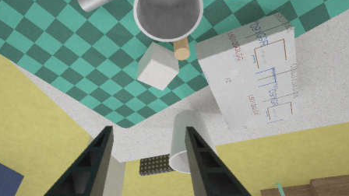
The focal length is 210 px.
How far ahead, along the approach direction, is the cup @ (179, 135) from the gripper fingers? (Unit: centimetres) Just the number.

20.1

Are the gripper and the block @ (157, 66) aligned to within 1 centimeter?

no

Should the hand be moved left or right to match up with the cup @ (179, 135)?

right

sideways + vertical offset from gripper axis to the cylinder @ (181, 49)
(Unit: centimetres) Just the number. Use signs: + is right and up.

[3.6, 1.5]

